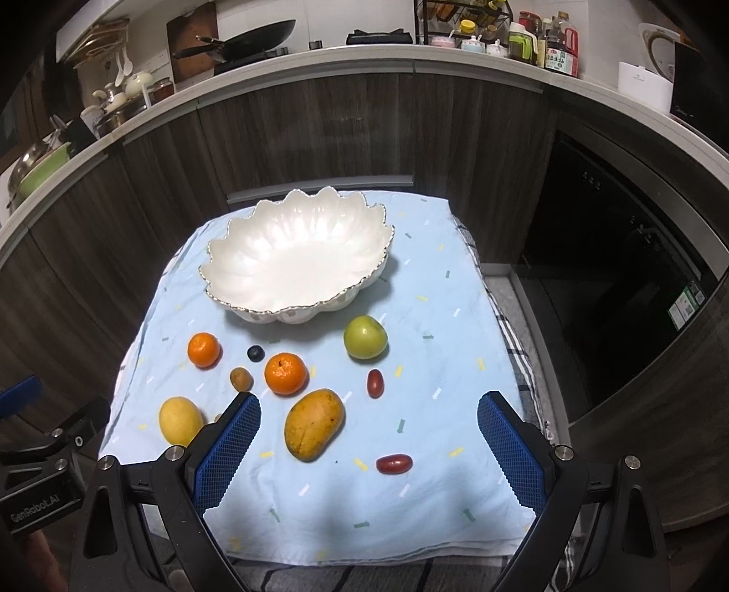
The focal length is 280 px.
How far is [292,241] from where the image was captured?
463mm

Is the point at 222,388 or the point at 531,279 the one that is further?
the point at 531,279

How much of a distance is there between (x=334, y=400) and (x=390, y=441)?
2.74 inches

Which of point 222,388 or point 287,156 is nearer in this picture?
point 222,388

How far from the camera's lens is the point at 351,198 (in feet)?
1.455

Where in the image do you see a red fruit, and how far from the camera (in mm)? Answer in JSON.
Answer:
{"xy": [393, 464], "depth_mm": 232}

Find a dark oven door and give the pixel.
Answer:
(614, 283)

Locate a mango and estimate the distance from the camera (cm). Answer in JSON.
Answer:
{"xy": [315, 423], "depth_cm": 24.6}

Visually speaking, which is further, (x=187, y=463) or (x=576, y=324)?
(x=576, y=324)

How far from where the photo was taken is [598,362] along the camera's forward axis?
1.660 ft

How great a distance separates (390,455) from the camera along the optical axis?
0.791 ft

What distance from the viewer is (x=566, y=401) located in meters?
0.628

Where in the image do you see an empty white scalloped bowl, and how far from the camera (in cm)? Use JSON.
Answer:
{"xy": [296, 259], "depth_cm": 43.5}

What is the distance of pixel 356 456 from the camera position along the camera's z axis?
0.824ft

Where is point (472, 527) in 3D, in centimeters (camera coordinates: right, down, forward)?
(9.3, 19.1, 18.7)

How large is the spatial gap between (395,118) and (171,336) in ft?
2.264

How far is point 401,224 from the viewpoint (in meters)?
0.486

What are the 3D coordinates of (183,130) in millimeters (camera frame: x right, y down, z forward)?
(-535, -534, 552)

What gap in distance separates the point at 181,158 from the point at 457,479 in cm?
99.7

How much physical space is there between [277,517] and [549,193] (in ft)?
3.022

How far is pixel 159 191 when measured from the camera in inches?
27.42
